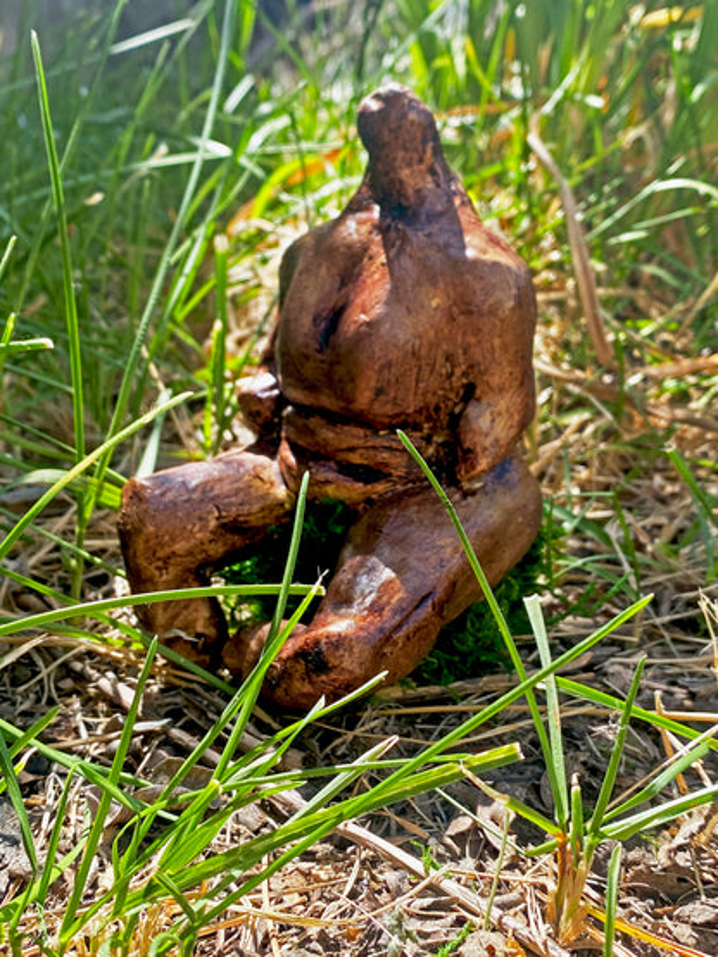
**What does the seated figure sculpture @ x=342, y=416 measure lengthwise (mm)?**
approximately 127 mm

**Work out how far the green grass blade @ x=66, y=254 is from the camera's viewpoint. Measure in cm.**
approximately 34.5 cm

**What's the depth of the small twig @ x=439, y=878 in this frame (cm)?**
approximately 30.4 cm

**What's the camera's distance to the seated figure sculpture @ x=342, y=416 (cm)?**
approximately 34.9 cm

